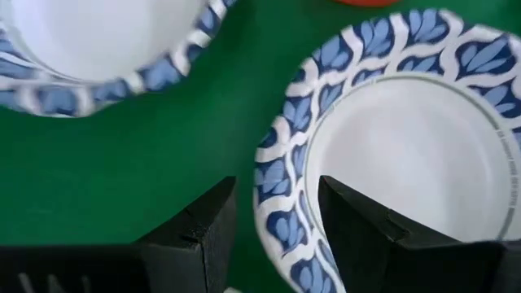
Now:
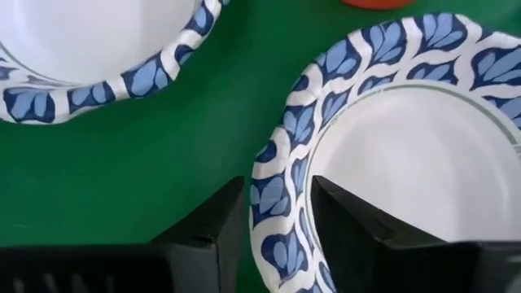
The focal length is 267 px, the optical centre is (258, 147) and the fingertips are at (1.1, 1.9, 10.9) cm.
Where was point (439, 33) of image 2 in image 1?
[424, 28]
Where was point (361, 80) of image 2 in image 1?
[353, 72]
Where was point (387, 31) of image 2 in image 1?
[377, 27]
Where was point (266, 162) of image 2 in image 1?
[268, 147]
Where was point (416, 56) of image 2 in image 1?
[404, 50]
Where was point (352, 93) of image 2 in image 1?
[347, 84]
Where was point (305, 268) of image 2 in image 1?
[305, 242]
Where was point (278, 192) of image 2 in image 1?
[280, 174]
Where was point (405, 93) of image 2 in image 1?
[397, 84]
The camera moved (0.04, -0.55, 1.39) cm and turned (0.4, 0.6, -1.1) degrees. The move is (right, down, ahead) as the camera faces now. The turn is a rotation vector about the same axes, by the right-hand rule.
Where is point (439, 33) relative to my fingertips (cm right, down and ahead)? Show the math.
Match in image 1: (424, 28)
Lens distortion: small
With the camera's turn undone = (424, 28) rotated by (-0.4, -0.6, 1.1) degrees = (422, 34)
Disparity in x = 422 - 439 = -17 px
Pixels from centre = 422 - 258 = 164 px
Depth = (focal length * move right - pixels from centre * move ahead) / disparity = (267 * 0.04 - 164 * 1.39) / (-17) = (10.68 - 227.96) / (-17) = -217.28 / (-17) = 12.8 cm
Right of the camera ≈ 8.8 cm
Down from the camera ≈ -5.6 cm
From the fingertips = (right, down, depth) - fingertips = (8.8, -5.6, 12.8) - (1.1, 1.9, 10.9) = (7.7, -7.5, 1.9) cm
Would the fingertips close on that exact spot? no
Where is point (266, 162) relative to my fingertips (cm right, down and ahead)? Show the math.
Match in image 1: (268, 147)
Lens distortion: small
With the camera's turn undone = (268, 147) rotated by (-0.4, -0.6, 1.1) degrees = (265, 149)
Disparity in y = 149 - 162 = -13 px
Pixels from centre = 149 - 147 = 2 px
Depth = (focal length * move down - pixels from centre * move ahead) / disparity = (267 * (-0.55) - 2 * 1.39) / (-13) = (-146.85 - 2.78) / (-13) = -149.63 / (-13) = 11.5 cm
Right of the camera = (x - centre x) * depth / focal length = (266 - 258) * 11.5 / 267 = 0.3 cm
Down from the camera = (y - centre y) * depth / focal length = (162 - 147) * 11.5 / 267 = 0.6 cm
From the fingertips = (right, down, depth) - fingertips = (0.3, 0.6, 11.5) - (1.1, 1.9, 10.9) = (-0.8, -1.3, 0.6) cm
Would the fingertips close on that exact spot? maybe
